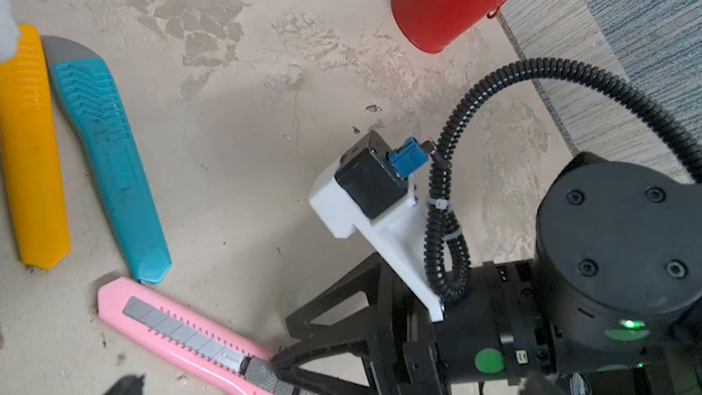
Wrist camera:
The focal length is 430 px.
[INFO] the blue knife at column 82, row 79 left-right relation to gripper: left
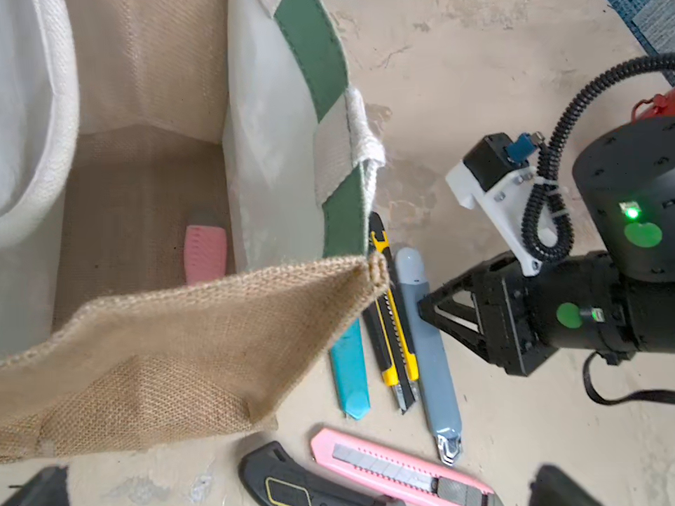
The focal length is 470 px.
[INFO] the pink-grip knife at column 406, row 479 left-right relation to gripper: right
